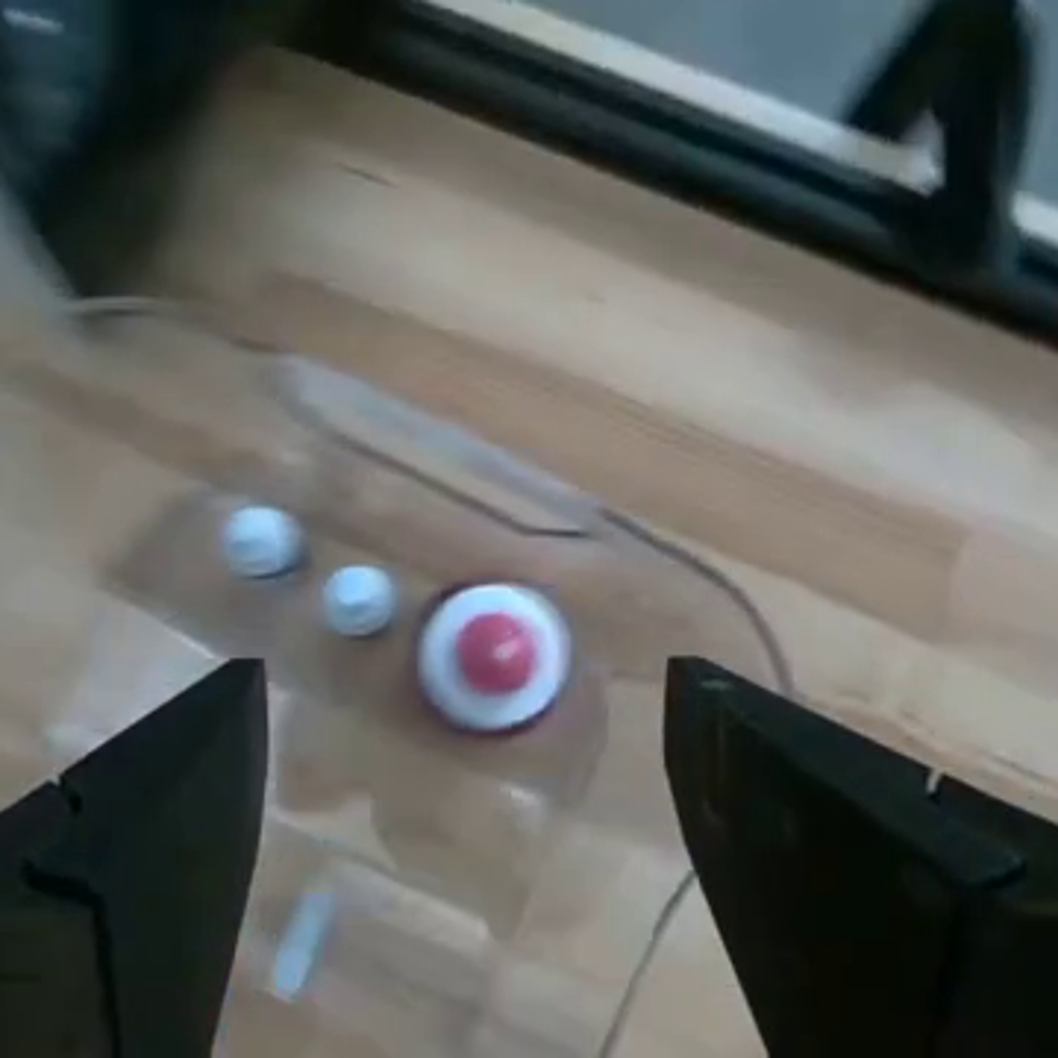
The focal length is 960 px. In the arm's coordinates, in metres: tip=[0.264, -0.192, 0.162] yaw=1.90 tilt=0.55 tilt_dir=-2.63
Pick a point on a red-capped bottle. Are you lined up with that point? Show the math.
Red-capped bottle: at (492, 653)
Spot straight below the gripper: (494, 705)
Gap right in the picture ≈ 0.000 m
Gap up in the picture ≈ 0.012 m
Picture right, in the arm's axes = (cos(yaw), sin(yaw)) = (cos(1.90), sin(1.90)) = (-0.323, 0.946)
Picture up, in the arm's axes = (-sin(yaw), cos(yaw)) = (-0.946, -0.323)
Move = gap right × picture right + gap up × picture up = 0.000 × (-0.323, 0.946) + 0.012 × (-0.946, -0.323) = (-0.011, -0.004) m
New position = tip + move = (0.264, -0.192) + (-0.011, -0.004) = (0.253, -0.196) m
Distance to move = √((-0.011)² + (-0.004)²) = 0.012 m
Lined up (within 0.02 m)? 0.012 < 0.02, so yes
